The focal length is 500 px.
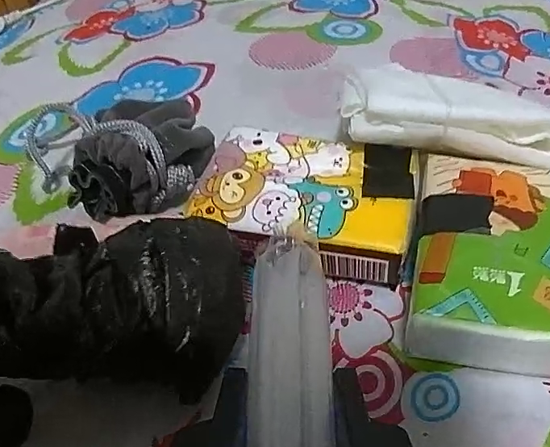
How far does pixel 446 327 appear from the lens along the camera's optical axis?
0.128 m

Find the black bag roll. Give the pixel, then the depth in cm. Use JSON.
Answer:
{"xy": [72, 308], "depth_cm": 12.3}

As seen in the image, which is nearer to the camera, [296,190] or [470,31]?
[296,190]

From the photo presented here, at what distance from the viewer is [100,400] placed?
14.3cm

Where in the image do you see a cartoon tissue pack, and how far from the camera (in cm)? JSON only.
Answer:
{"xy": [299, 190], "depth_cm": 16.4}

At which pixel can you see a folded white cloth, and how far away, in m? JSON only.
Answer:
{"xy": [452, 122], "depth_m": 0.161}

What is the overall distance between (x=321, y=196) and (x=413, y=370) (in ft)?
0.205

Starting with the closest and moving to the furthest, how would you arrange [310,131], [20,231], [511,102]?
1. [511,102]
2. [20,231]
3. [310,131]

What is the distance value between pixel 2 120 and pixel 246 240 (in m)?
0.213

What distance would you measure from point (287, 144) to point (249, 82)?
0.323ft

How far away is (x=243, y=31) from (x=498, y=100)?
0.199 meters

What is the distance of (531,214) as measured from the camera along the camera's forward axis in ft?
0.479

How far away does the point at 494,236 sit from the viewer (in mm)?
141

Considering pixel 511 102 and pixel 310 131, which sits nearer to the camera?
pixel 511 102

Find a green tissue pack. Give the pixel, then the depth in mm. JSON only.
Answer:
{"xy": [496, 279], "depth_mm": 131}

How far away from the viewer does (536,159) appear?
0.160 meters

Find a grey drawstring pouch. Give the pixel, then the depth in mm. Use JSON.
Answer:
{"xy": [129, 166], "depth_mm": 179}

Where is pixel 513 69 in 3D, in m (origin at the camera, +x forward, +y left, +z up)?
(0.261, -0.140, 0.093)

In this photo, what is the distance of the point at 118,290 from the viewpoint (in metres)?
0.125

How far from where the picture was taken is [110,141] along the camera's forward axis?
0.181 meters

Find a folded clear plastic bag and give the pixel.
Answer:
(291,432)

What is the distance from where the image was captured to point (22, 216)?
0.210m

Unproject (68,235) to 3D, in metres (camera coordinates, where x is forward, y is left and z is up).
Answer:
(0.161, 0.071, -0.003)
